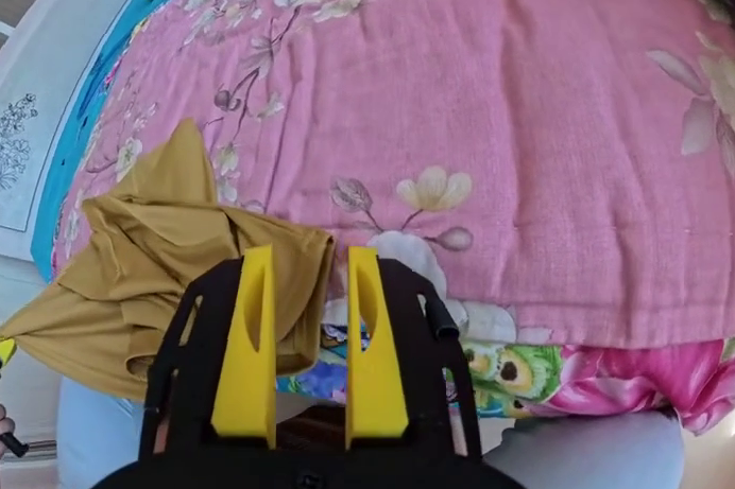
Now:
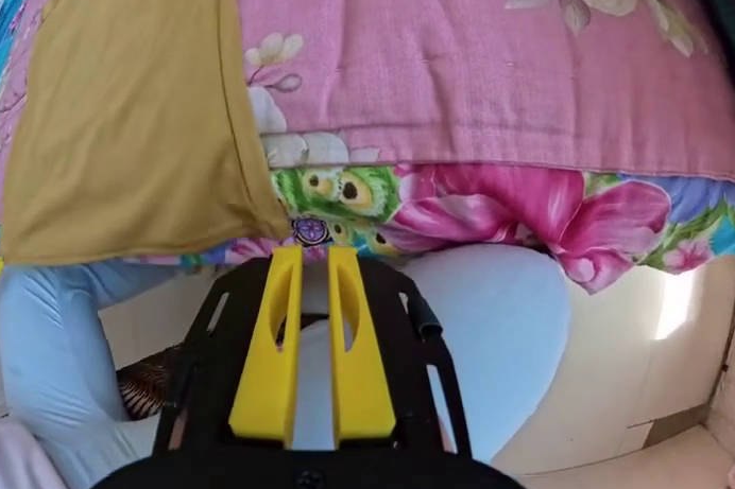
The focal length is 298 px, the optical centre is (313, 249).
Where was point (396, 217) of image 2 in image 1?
[551, 399]
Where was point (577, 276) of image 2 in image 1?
[692, 427]
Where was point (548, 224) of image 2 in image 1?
[687, 395]
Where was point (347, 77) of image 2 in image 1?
[528, 242]
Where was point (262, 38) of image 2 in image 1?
[420, 171]
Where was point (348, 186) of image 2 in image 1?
[508, 366]
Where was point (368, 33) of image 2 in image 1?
[551, 184]
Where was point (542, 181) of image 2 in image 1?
[692, 356]
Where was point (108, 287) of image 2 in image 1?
hidden
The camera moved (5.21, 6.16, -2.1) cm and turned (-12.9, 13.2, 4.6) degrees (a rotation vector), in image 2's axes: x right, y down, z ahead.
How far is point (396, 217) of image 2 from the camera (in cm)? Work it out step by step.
Same point in image 1: (551, 399)
Lens distortion: too large to triangulate
Depth by eye ≈ 18.3 cm
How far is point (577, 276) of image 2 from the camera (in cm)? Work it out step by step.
Same point in image 1: (692, 427)
Lens distortion: too large to triangulate
Depth by eye ≈ 17.5 cm
